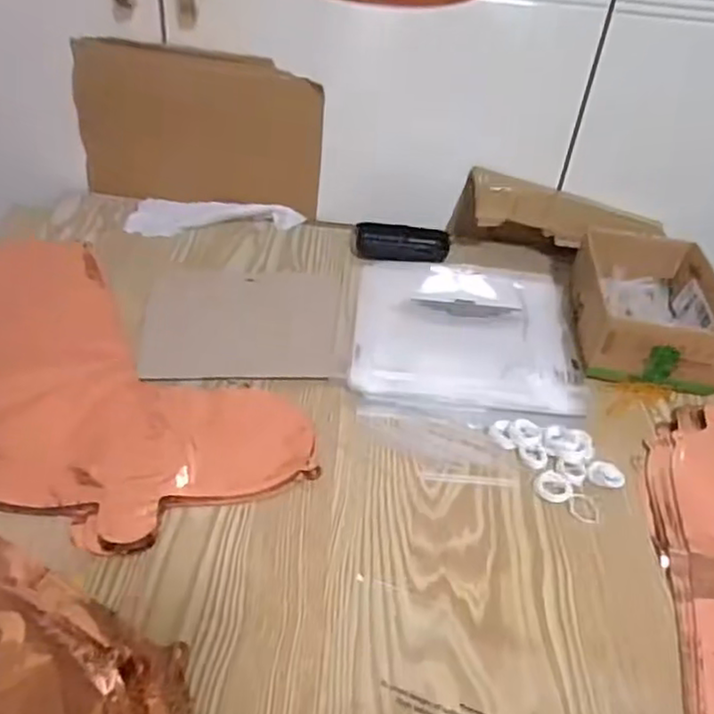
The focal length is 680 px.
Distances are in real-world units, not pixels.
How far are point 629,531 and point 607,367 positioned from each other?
0.177m

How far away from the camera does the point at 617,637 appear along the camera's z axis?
1.479 feet

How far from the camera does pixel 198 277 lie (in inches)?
28.54

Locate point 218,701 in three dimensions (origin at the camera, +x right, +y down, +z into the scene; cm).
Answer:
(-8.0, 20.0, 39.4)

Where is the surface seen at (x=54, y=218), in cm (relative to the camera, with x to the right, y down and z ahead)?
(-36.9, -16.9, 83.0)

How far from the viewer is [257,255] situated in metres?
0.775

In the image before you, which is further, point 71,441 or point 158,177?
point 158,177

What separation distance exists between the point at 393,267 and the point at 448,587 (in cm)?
40.8

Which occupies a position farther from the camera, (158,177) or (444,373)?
(158,177)

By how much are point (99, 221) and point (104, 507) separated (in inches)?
16.75

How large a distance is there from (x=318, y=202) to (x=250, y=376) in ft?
0.987

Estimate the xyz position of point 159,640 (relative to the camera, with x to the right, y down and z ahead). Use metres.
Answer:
(-0.121, 0.174, 0.416)

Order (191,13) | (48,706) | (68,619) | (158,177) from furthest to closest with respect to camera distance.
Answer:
(158,177)
(191,13)
(68,619)
(48,706)

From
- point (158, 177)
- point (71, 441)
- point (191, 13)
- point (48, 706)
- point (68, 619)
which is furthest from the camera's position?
point (158, 177)

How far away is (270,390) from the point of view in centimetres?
60.6

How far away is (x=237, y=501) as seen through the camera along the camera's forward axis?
1.660ft

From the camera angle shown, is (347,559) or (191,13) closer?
(347,559)

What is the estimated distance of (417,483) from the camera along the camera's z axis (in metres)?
0.535

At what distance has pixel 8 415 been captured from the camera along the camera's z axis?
54.8cm

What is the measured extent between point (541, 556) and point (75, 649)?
31.6cm

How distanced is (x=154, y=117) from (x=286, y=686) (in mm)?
646

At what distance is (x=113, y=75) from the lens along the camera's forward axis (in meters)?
0.764

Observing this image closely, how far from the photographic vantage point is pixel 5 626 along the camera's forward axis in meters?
0.416
